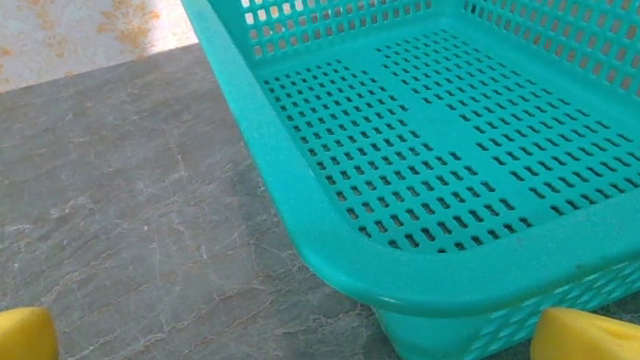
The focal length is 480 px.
The fingertips would come level with the teal basket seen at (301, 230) after a forward move of 2 cm.
